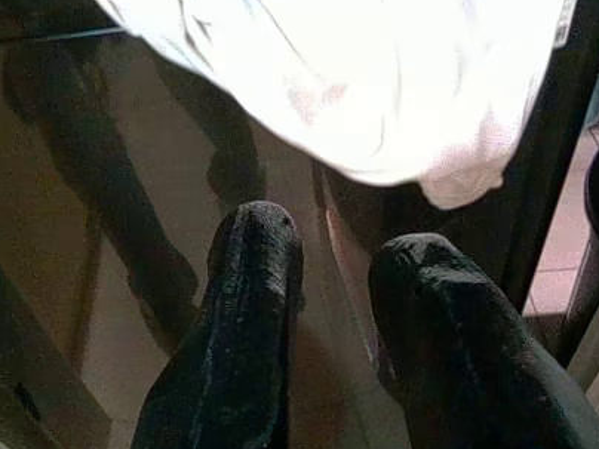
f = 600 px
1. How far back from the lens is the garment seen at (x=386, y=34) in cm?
I'd estimate 29.8 centimeters.
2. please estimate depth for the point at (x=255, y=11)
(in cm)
Looks like 29.1 centimeters.
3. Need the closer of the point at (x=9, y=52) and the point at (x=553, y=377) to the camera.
The point at (x=553, y=377), it seems.
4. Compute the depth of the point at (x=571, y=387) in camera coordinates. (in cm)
Its depth is about 6.5 centimeters.
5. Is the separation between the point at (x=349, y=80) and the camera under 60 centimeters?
Yes.
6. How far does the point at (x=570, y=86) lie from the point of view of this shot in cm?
35.4 centimeters.
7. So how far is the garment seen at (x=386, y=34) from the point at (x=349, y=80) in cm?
My estimate is 2.9 centimeters.
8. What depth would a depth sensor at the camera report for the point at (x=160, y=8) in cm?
I'd estimate 28.6 centimeters.
